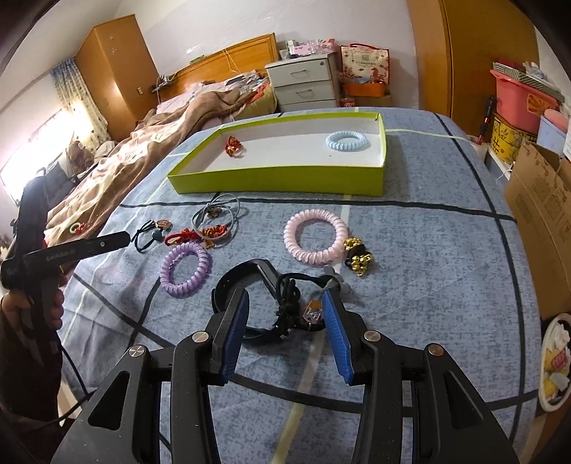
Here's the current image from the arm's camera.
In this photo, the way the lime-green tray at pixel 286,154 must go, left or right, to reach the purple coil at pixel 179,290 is left.
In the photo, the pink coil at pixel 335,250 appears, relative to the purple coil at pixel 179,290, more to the right.
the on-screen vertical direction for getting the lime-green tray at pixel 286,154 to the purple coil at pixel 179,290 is down
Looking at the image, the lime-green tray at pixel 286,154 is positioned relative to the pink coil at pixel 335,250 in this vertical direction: up.
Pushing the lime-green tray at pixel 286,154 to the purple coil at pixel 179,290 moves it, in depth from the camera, closer
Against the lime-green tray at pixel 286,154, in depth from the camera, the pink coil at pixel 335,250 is closer.
